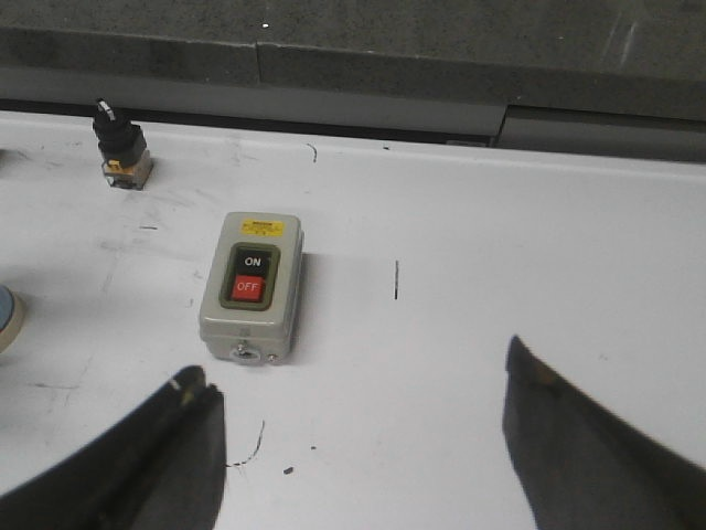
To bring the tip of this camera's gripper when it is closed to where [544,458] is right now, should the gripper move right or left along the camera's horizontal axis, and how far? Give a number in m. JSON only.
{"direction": "right", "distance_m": 0.030}

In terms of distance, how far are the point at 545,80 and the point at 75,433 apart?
17.08 inches

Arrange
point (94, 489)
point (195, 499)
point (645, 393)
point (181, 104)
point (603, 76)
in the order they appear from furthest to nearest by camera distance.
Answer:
point (181, 104), point (603, 76), point (645, 393), point (195, 499), point (94, 489)

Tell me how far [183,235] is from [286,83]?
16.0 cm

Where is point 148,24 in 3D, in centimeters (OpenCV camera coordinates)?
(-16.9, -19.0, 46.0)

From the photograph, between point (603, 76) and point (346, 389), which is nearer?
point (346, 389)

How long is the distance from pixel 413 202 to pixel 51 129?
346mm

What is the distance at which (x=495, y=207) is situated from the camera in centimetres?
47.6

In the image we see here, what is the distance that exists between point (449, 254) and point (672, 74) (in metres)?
0.233

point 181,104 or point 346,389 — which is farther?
point 181,104

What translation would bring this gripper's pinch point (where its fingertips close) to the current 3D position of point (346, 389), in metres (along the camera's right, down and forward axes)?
(-0.005, 0.060, 0.250)

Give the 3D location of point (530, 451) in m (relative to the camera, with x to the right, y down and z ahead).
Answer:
(0.033, 0.036, 0.100)

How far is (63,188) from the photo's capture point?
47.0 centimetres

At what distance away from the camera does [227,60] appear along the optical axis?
0.459 m

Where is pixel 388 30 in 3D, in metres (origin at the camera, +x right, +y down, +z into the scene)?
(0.034, -0.191, 0.471)

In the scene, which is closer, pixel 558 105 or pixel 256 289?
pixel 256 289

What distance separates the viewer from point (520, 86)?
18.10 inches

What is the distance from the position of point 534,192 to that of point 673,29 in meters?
0.193

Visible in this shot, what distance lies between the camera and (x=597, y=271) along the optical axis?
0.437 metres

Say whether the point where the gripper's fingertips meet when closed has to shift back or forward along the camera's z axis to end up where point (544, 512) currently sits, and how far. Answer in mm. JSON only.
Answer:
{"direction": "back", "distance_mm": 21}

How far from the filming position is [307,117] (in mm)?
525

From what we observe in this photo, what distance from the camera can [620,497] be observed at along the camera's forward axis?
0.069m

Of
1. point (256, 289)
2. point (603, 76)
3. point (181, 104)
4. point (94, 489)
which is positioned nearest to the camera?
point (94, 489)

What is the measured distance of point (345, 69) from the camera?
0.461 metres

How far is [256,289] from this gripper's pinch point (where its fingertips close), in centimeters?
24.1

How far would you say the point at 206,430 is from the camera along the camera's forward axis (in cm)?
10.6

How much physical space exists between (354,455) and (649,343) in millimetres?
229
